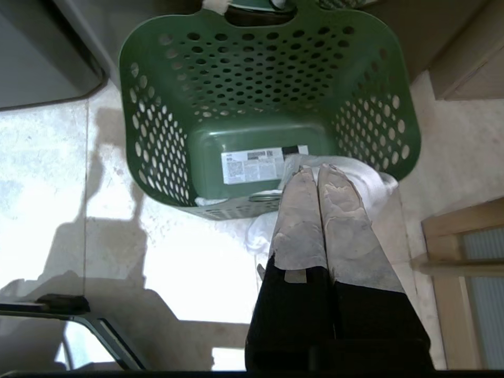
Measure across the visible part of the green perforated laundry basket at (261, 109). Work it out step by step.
Physical size ≈ 38.3 cm
Endpoints: (126, 124), (409, 93)
Size in the image = sqrt((409 - 126)^2 + (124 - 93)^2) = 285 px
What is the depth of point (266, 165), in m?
0.733
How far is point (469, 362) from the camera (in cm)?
63.6
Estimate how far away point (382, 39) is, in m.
0.504
